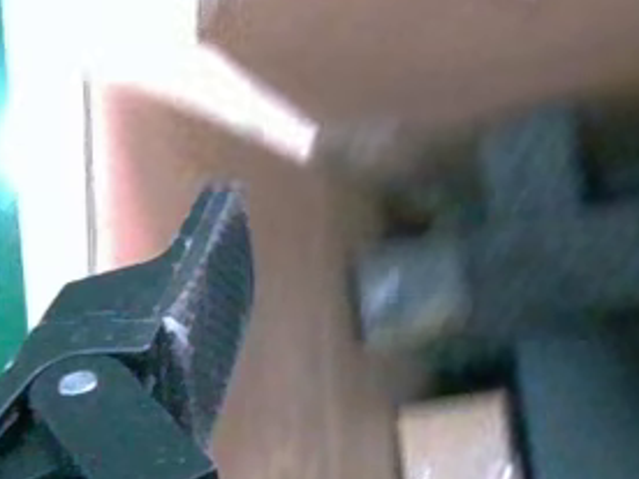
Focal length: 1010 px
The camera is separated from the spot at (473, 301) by 39.7 cm.
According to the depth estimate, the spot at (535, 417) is 42.6 cm from the camera.
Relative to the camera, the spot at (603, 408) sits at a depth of 41.6 cm.
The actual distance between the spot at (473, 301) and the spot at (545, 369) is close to 5.4 cm.
